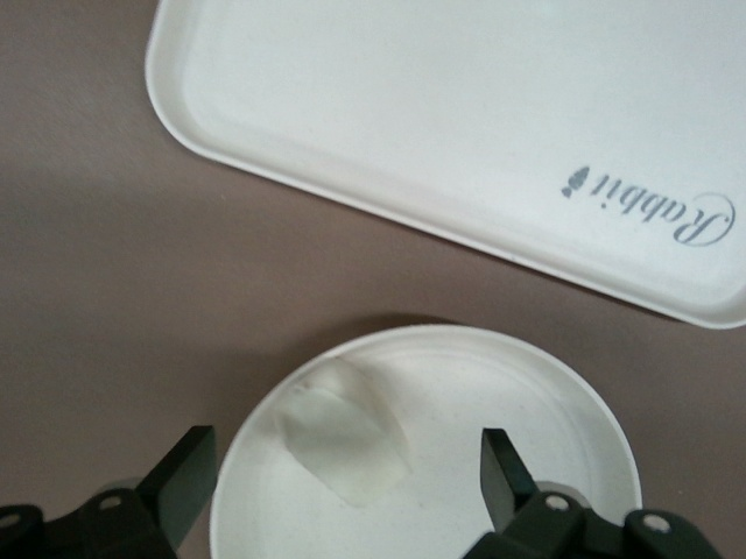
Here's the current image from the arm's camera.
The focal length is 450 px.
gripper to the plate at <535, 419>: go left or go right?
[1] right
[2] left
1
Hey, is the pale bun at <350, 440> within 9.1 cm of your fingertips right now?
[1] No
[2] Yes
2
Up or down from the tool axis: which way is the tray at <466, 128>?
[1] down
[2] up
2
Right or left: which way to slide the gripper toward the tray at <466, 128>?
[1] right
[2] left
1
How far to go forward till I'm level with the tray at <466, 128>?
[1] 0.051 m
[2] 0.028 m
1
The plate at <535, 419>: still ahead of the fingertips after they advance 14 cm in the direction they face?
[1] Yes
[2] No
2
